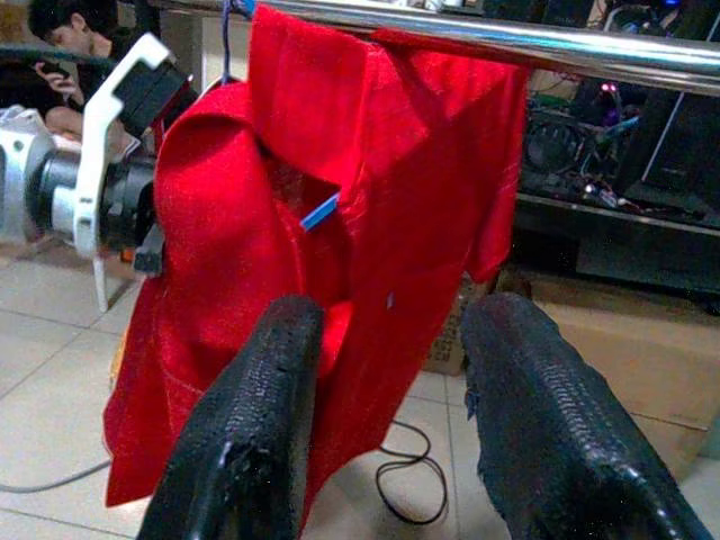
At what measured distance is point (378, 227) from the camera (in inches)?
12.18

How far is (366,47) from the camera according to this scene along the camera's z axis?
27.9 centimetres

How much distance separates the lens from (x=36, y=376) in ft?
3.609

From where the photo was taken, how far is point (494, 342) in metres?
0.085

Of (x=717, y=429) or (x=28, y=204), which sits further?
(x=717, y=429)

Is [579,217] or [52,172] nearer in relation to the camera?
[52,172]

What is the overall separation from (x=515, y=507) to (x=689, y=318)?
3.628ft

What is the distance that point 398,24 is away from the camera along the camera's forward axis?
11.34 inches

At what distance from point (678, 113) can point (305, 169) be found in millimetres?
789

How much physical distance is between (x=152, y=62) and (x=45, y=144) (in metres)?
0.075

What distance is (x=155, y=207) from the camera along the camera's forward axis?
26.1 centimetres

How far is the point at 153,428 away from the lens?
333mm

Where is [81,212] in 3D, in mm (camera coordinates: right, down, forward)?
(-150, -28, 243)

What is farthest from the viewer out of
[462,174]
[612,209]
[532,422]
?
[612,209]

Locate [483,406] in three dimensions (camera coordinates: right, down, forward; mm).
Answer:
(23, 27, 86)

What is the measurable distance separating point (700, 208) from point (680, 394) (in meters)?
0.371

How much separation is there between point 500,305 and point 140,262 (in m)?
0.218

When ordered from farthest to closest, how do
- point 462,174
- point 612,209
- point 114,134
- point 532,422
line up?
point 612,209
point 462,174
point 114,134
point 532,422

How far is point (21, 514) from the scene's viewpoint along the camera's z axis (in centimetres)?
81.3

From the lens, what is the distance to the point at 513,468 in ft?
0.238

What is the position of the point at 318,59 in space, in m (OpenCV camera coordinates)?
(-0.025, -0.123, 0.271)

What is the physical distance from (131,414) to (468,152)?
1.059 ft
